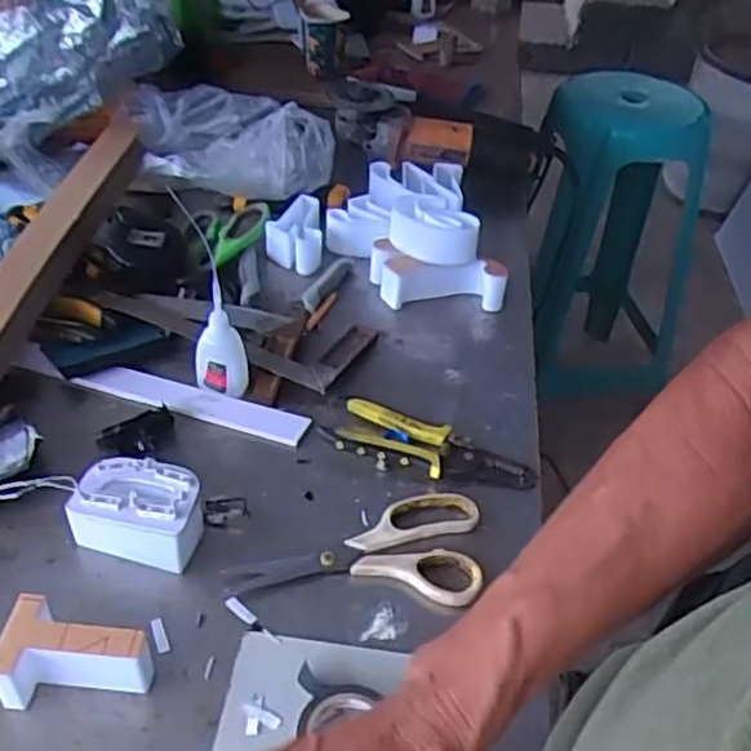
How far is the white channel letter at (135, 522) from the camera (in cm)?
56.5
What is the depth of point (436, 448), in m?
0.644
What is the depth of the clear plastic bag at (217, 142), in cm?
91.4
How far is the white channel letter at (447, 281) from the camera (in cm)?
81.8
